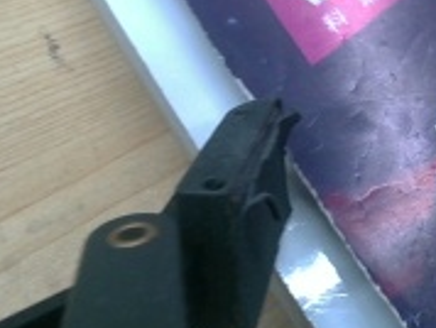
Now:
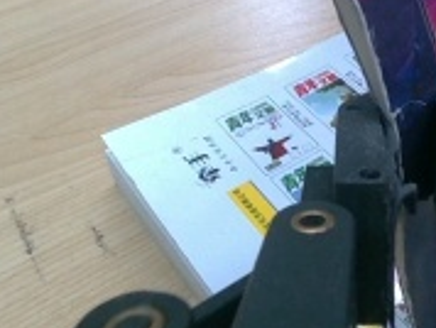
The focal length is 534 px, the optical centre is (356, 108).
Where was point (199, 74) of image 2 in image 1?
out of view
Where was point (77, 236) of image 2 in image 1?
[25, 43]
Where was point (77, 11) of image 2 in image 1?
out of view
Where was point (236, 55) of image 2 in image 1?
out of view
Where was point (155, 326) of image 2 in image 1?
on the gripper
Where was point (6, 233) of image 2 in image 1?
out of view
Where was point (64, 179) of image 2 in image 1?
out of view
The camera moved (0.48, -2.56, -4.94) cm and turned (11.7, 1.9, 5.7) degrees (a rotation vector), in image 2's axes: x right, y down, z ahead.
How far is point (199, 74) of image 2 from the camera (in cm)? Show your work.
Same point in image 1: out of view, so can't triangulate
Depth by eye ≈ 25.7 cm
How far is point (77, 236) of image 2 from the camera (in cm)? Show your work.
Same point in image 1: (25, 43)
Lens distortion: small
Corrected for the turn = (25, 43) rotated by (-11.7, -1.9, -5.7) degrees = (0, 187)
Disparity in x = 0 − 77 = -77 px
Pixels from centre = 0 − 356 = -356 px
Depth = (focal length × move right − pixels from centre × move ahead) / disparity = (534 × 0.48 − (-356) × (-4.94)) / (-77) = (256.32 − 1758.64) / (-77) = -1502.32 / (-77) = 19.5 cm
